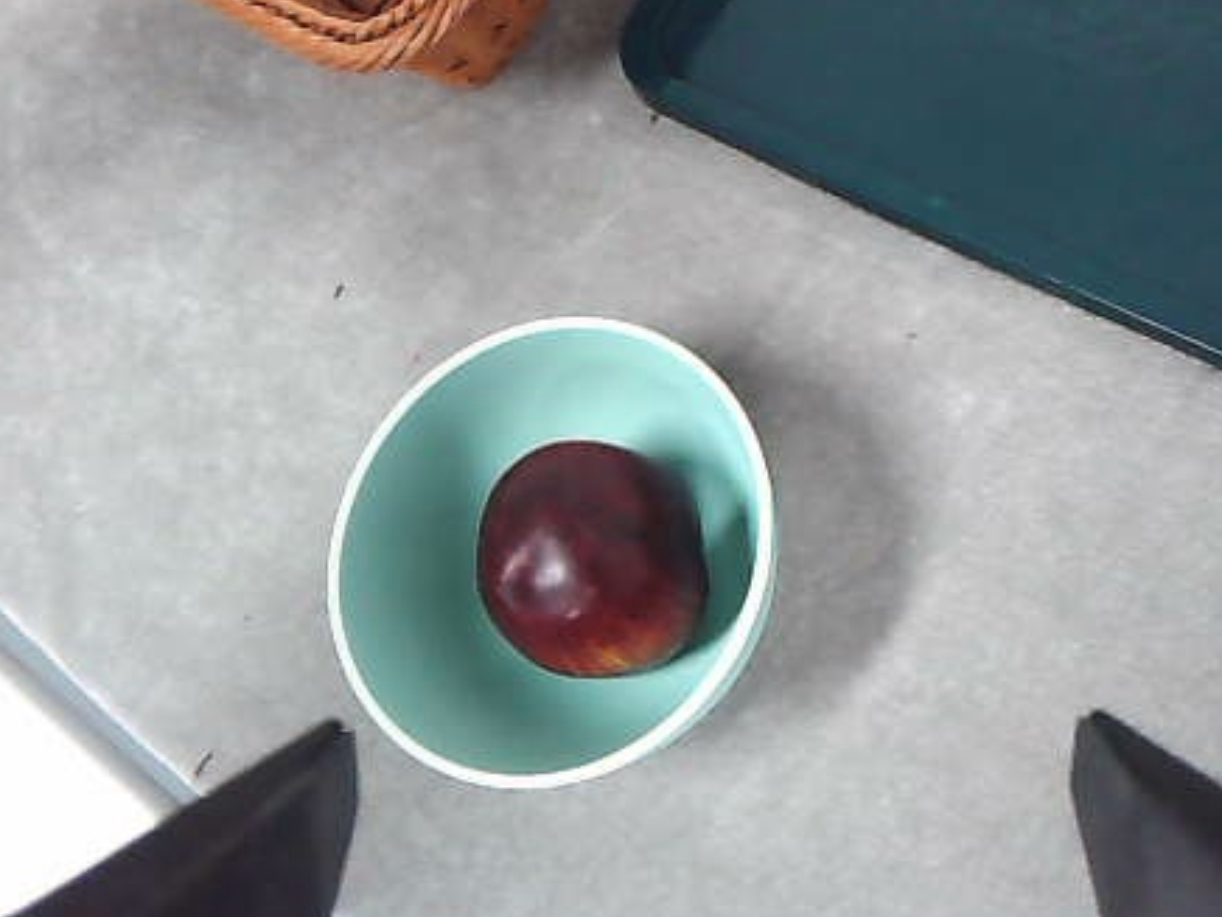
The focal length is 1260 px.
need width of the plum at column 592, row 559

6 cm.

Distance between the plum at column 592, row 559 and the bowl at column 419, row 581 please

6 cm.

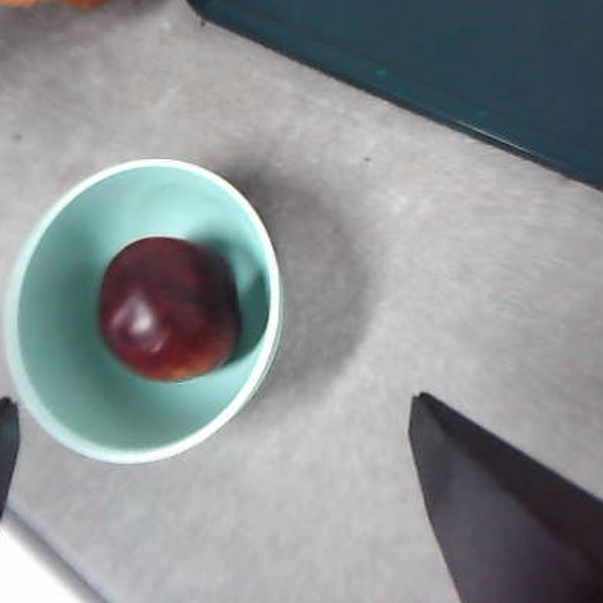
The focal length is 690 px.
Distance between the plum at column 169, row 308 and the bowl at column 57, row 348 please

6 cm.

